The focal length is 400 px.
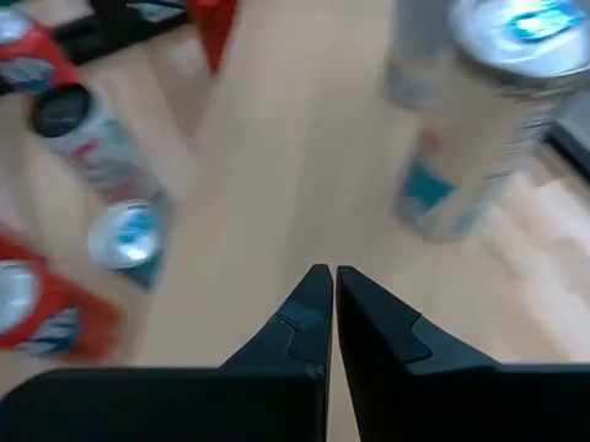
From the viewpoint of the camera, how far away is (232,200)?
26.7cm

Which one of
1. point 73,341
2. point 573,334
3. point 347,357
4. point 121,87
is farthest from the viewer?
point 121,87

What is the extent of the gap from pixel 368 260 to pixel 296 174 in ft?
0.250

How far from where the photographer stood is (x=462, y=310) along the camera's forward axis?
22.7 centimetres

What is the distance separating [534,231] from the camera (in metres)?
0.393

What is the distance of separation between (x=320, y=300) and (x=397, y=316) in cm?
1.6

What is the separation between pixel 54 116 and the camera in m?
0.302

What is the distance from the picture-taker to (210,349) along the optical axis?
0.228 metres

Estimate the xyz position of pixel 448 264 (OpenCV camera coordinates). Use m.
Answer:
(0.093, 0.026, 0.240)

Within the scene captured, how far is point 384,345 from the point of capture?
2.55 inches

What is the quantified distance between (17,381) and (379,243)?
0.355 m

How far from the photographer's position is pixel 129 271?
27.4 cm

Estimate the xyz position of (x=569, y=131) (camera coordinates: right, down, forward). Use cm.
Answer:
(29.8, -9.7, 42.3)

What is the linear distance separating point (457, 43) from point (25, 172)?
0.506m

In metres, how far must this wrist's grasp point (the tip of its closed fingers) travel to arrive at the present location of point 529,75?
0.094

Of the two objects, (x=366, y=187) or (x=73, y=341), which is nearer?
(x=366, y=187)

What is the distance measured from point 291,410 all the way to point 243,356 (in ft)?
0.094

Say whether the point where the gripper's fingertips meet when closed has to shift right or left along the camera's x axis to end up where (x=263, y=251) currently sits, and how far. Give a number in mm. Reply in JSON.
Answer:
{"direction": "left", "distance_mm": 32}

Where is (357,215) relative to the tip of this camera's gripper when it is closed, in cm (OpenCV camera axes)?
(2.8, -2.1, 14.8)

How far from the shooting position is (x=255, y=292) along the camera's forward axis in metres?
0.240

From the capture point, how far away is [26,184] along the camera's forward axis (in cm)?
46.7

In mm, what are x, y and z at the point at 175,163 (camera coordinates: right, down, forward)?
(-138, -66, 463)

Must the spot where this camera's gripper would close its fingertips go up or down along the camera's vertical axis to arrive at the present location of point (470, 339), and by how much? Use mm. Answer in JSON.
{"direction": "down", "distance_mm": 49}

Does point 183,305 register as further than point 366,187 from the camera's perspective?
No

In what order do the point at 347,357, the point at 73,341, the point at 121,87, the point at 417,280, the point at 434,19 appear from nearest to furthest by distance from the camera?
the point at 347,357
the point at 434,19
the point at 417,280
the point at 73,341
the point at 121,87

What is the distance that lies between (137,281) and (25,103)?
0.391 m

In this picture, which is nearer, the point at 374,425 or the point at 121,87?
the point at 374,425
